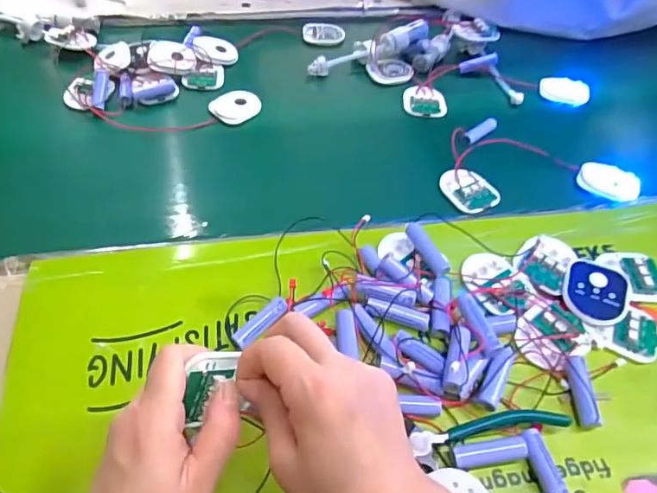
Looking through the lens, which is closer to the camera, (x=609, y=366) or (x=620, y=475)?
(x=620, y=475)

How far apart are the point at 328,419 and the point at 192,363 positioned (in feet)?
0.278

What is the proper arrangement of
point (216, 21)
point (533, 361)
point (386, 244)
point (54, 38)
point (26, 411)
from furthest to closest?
point (216, 21) > point (54, 38) > point (386, 244) > point (533, 361) > point (26, 411)

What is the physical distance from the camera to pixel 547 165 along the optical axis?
1.916 ft

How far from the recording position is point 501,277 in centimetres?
45.1

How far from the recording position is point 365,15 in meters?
0.780

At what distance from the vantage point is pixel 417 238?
0.450 metres

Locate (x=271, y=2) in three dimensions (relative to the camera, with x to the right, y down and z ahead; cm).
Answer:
(-8.9, -37.4, 77.1)

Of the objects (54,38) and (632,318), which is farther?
(54,38)

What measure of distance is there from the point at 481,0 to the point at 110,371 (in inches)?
27.85

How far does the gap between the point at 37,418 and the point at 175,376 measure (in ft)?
0.494

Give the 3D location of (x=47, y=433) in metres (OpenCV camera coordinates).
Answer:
(-0.191, 0.126, 0.343)

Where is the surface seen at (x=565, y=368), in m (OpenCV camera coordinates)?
(0.173, 0.088, 0.402)

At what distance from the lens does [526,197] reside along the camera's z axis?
0.548 m

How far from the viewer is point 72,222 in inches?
24.04

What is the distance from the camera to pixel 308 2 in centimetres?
78.2

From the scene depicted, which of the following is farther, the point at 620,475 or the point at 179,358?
the point at 620,475

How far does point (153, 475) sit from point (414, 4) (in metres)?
0.775

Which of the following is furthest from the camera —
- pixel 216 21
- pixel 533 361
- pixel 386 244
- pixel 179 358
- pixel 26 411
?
pixel 216 21

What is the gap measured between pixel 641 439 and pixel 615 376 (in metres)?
0.049

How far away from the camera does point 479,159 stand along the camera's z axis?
57.2cm

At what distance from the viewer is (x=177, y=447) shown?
259 mm
